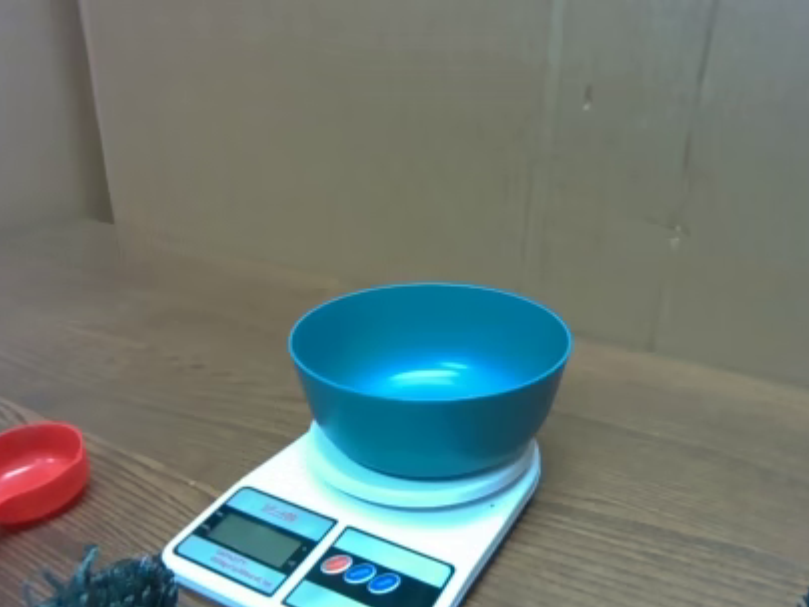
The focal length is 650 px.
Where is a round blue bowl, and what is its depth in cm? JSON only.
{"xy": [429, 359], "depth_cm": 46.9}
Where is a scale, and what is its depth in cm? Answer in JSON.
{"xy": [341, 549], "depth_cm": 33.8}
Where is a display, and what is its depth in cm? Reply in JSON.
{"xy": [247, 537], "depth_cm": 34.5}
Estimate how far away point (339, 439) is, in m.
0.359
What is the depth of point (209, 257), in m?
0.843
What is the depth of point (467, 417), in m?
0.329
